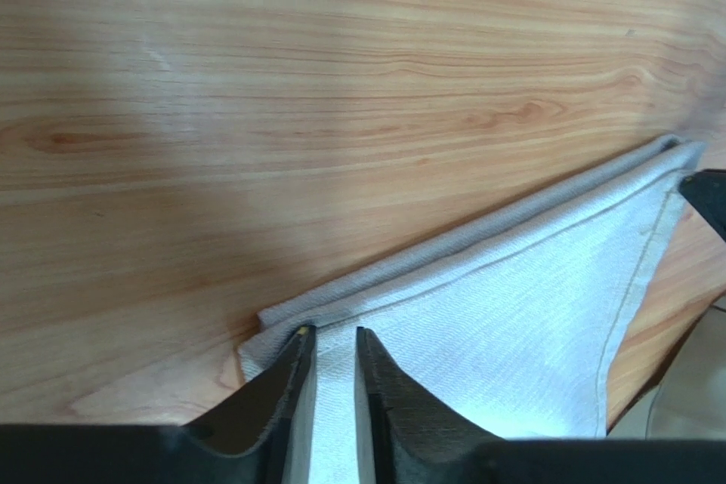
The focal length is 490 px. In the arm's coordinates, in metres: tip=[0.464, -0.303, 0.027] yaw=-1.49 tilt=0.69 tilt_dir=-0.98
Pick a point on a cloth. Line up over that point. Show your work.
Cloth: pixel (497, 308)
Going straight down, the gripper lands at: (319, 324)
Error right in the picture ≈ 0.092 m
Error up in the picture ≈ -0.030 m, ignoring height (the point only appears above the landing spot because of the viewpoint)
Picture right, in the arm's axes = (cos(yaw), sin(yaw)) = (cos(-1.49), sin(-1.49)) = (0.081, -0.997)
Picture up, in the arm's axes = (-sin(yaw), cos(yaw)) = (0.997, 0.081)
Move = error right × picture right + error up × picture up = 0.092 × (0.081, -0.997) + (-0.030) × (0.997, 0.081) = (-0.022, -0.094) m
Goal = tip + move = (0.464, -0.303) + (-0.022, -0.094) = (0.442, -0.397) m
Length of the move = √((-0.022)² + (-0.094)²) = 0.097 m
Lined up before moving (within 0.02 m)? 0.097 ≥ 0.02, so no
